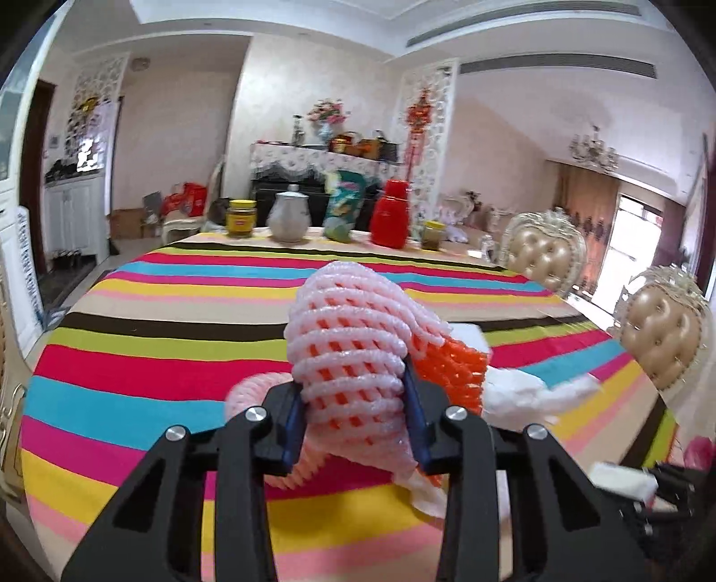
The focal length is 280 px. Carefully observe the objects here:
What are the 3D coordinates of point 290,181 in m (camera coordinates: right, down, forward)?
(-0.629, -1.038, 2.343)

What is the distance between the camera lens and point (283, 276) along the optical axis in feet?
1.865

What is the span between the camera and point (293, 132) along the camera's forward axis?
2.401 m

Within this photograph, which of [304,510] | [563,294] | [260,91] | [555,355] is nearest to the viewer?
[304,510]

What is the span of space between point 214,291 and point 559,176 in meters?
6.324

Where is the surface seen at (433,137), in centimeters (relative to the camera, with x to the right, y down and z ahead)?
(73.9, -154.4, 232.9)

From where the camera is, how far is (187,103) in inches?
94.78

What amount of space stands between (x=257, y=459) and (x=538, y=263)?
1.562 metres

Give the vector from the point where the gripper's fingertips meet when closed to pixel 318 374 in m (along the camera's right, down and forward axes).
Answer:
(-0.014, -0.006, -0.034)

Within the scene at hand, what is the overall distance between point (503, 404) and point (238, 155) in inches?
112.55

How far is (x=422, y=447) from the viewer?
0.072 meters

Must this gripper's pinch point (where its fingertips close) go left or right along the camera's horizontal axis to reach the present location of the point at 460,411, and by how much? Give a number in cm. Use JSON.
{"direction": "right", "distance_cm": 3.2}

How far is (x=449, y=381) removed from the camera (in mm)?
128

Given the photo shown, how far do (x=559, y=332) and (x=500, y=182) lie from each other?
427.8cm

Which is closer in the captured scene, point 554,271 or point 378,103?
point 554,271

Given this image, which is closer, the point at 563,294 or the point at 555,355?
the point at 555,355

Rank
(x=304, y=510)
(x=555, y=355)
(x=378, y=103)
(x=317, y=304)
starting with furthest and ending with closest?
(x=378, y=103), (x=555, y=355), (x=304, y=510), (x=317, y=304)

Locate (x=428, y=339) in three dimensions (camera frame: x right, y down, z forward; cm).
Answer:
(3.4, 2.2, 13.0)

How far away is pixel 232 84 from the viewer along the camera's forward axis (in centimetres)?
251.5

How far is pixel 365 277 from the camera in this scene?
0.121 meters

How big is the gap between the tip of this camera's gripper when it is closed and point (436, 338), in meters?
0.041

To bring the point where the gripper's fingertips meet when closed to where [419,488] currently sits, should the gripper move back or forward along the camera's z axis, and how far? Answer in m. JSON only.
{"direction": "forward", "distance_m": 0.047}

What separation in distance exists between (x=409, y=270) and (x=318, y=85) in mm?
2691

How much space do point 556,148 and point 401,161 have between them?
137.72 inches

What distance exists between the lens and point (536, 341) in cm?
48.3

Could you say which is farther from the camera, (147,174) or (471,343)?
(147,174)

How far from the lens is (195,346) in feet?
1.007
